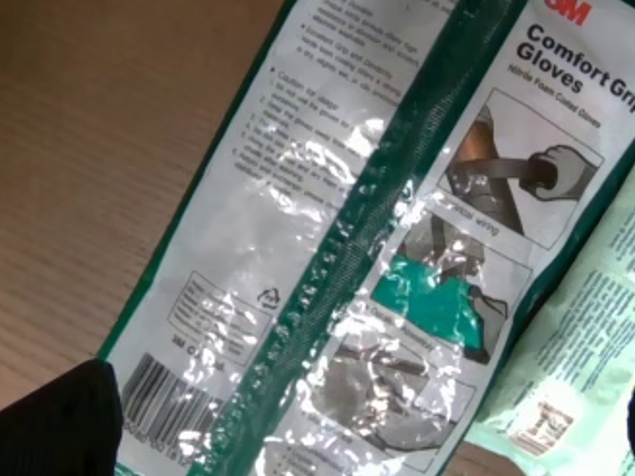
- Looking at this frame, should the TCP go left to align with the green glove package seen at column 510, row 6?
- no
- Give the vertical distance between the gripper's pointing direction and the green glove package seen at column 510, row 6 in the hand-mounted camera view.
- up: 3.0 centimetres
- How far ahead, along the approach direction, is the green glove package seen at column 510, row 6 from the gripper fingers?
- 14.4 centimetres
